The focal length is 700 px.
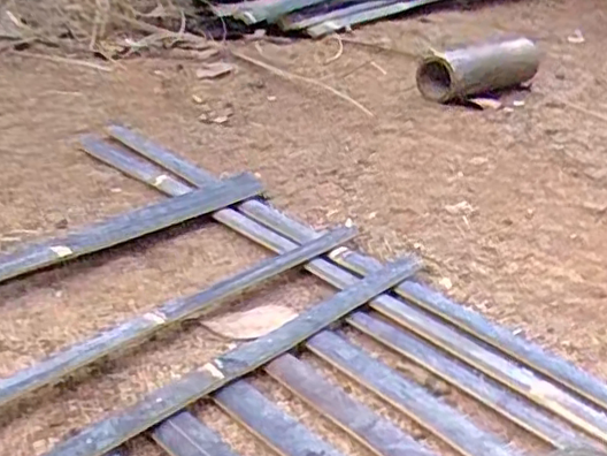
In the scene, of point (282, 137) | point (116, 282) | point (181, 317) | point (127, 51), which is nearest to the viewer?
point (181, 317)

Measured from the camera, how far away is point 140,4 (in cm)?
162.7

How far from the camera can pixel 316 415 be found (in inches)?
23.84

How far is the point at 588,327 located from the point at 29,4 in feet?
4.397

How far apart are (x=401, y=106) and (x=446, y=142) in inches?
6.13

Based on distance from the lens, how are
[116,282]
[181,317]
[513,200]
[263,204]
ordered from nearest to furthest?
1. [181,317]
2. [116,282]
3. [263,204]
4. [513,200]

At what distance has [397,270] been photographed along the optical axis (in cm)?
80.2

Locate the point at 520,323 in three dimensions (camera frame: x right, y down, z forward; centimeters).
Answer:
(23.5, 10.3, 74.7)

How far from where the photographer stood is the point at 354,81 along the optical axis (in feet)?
4.547

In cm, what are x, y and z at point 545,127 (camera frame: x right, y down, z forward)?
(44.9, -18.7, 127.9)

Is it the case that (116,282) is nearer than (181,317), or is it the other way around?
(181,317)

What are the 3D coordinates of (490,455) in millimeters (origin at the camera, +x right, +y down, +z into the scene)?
(154, 188, 571)

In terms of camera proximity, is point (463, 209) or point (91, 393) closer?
point (91, 393)

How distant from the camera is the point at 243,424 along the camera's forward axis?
0.590 m

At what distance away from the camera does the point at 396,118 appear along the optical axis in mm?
1234

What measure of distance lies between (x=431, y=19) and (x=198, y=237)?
4.179 ft

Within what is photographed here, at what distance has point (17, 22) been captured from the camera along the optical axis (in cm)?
150.0

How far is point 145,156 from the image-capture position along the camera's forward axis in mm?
1025

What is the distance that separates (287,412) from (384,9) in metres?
1.481

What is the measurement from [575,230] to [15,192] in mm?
749

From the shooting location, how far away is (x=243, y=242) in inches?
33.13

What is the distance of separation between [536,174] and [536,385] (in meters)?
0.532

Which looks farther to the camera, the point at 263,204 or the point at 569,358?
the point at 263,204
